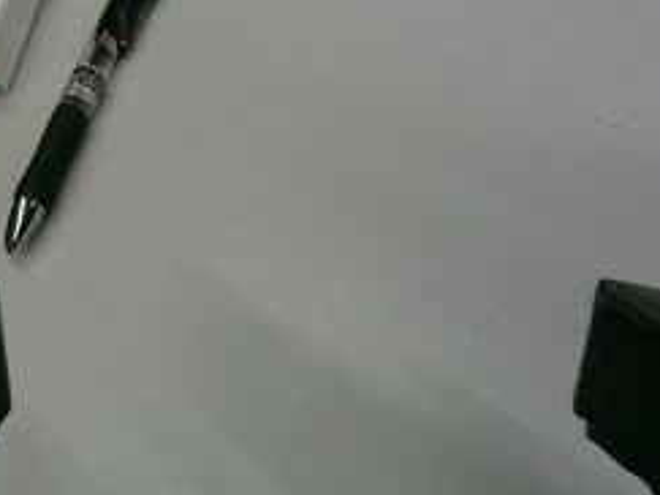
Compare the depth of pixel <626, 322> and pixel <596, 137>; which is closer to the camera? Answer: Pixel <626, 322>
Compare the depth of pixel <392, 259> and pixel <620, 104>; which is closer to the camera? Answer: Pixel <392, 259>
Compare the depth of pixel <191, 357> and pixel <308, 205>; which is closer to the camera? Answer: Pixel <191, 357>
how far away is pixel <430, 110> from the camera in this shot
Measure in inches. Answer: Around 7.2 inches
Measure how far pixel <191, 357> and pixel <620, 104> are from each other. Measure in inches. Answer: Around 5.4 inches
